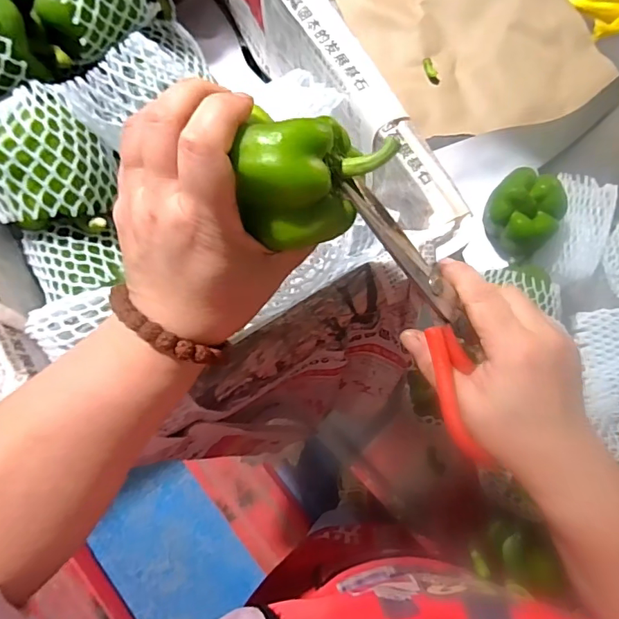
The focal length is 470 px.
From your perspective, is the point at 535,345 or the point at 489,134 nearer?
the point at 535,345

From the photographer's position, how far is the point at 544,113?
608mm

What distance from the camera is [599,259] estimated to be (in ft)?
1.726

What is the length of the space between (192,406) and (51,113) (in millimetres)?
258

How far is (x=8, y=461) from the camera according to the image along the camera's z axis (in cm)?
25.7

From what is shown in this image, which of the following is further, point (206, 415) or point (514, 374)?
point (206, 415)

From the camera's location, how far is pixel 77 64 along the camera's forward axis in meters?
0.457

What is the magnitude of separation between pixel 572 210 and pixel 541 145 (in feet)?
0.294

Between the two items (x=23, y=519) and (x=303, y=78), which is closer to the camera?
(x=23, y=519)

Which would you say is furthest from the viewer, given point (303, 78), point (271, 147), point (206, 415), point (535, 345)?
point (303, 78)

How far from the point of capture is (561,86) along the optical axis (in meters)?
0.609

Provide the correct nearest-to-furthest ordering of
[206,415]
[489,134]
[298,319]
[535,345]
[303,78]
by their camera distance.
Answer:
[535,345]
[298,319]
[206,415]
[303,78]
[489,134]

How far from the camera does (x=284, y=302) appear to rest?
34.8cm

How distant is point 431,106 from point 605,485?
0.532 metres

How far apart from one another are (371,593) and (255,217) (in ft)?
0.795

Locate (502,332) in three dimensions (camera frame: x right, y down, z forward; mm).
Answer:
(112, 13, 260)

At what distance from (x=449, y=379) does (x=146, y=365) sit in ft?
0.546

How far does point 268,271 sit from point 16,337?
21.4cm

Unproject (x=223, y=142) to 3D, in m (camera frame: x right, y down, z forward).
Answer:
(-0.035, -0.073, 0.216)

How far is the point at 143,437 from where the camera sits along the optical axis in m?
0.281

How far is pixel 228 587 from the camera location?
1.299 metres

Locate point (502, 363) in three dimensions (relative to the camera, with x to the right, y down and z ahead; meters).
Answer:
(0.112, 0.031, 0.260)

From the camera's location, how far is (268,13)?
0.460 meters
